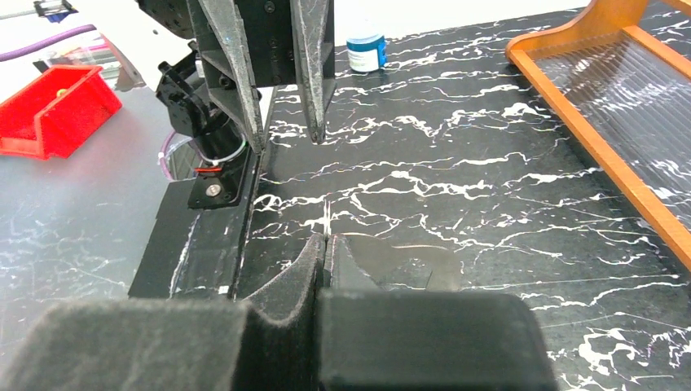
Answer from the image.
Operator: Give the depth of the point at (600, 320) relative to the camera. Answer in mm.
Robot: 294
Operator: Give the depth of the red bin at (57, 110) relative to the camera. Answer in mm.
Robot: 551
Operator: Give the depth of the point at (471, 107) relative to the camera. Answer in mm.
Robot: 497
